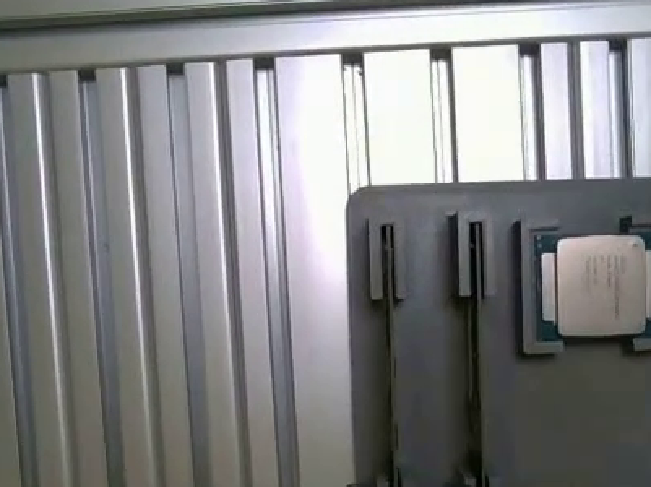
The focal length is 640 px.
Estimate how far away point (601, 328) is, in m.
0.269
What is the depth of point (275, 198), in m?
0.291
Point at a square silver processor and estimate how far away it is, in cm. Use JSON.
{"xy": [603, 268], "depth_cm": 26.8}
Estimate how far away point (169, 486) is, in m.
0.293
